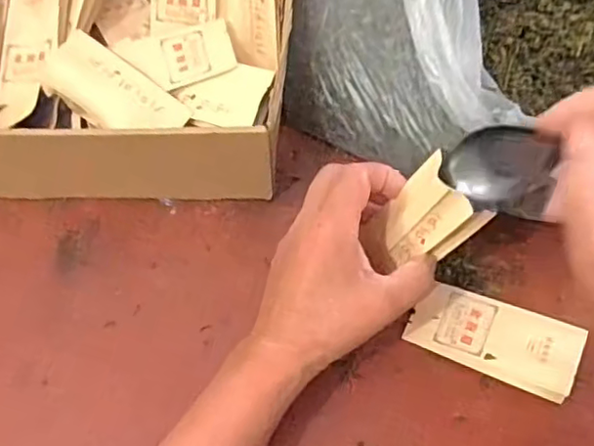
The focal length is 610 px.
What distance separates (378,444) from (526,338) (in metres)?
0.121

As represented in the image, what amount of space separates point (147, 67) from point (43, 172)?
12.1 cm

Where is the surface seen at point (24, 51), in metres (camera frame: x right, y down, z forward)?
(-0.212, -0.131, 0.480)

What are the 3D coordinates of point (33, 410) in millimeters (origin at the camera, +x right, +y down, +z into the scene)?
(-182, 129, 395)

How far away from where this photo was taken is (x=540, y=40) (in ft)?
1.465

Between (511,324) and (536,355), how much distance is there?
0.088 ft

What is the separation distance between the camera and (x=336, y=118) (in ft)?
1.575

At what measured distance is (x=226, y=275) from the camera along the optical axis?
440mm

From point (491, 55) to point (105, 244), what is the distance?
30.7 centimetres

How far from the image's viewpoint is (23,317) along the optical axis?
0.423m

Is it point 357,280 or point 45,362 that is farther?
point 45,362

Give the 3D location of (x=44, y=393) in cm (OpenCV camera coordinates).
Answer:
(-17.5, 11.8, 39.9)

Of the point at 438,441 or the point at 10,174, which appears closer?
the point at 438,441

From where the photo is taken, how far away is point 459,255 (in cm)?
45.6

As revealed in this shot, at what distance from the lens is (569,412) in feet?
1.276

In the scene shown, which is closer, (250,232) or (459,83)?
(459,83)

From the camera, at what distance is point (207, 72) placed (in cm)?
46.8

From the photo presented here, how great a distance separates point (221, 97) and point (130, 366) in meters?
0.207

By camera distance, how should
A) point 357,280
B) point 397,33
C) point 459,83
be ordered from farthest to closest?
point 397,33 > point 459,83 > point 357,280

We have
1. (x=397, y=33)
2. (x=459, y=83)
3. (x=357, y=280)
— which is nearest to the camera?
(x=357, y=280)

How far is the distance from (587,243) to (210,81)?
0.981 feet

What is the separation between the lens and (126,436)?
0.397m

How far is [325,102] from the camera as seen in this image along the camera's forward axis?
0.479 meters
